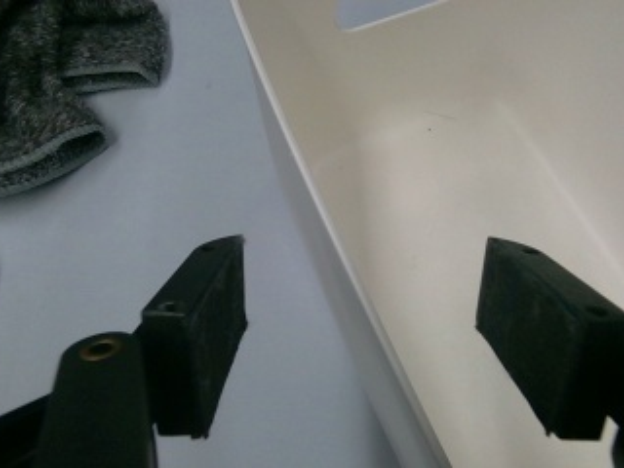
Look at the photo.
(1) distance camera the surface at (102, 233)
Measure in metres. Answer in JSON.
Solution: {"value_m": 0.253}
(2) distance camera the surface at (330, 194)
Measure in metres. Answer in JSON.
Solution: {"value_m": 0.256}
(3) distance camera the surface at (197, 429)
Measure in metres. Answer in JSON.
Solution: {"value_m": 0.075}
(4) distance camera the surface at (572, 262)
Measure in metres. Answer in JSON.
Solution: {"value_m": 0.238}
